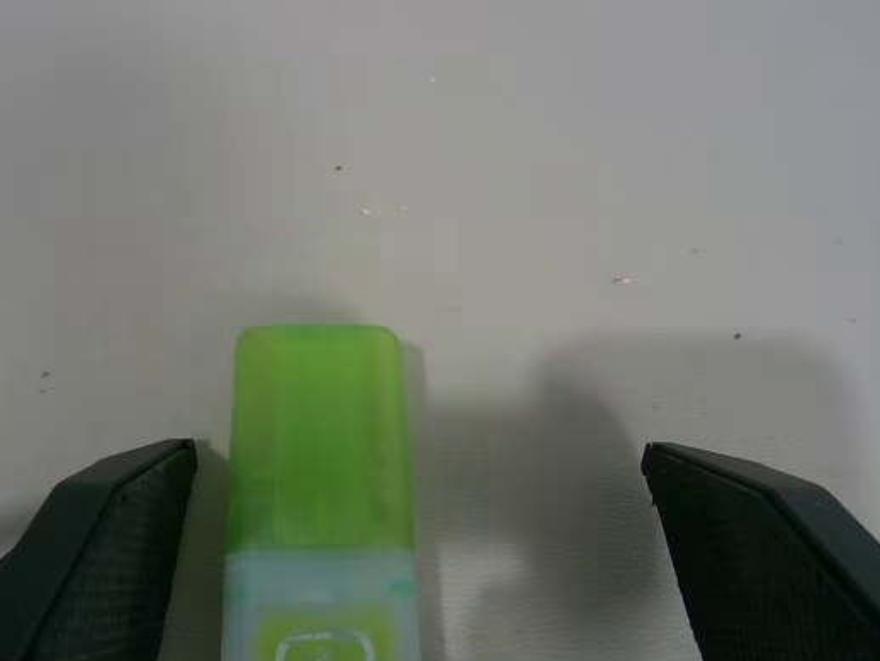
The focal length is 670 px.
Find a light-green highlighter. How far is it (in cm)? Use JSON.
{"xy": [316, 561], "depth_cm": 8.0}
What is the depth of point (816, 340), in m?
0.114
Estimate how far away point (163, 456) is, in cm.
8.3
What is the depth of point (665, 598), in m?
0.097
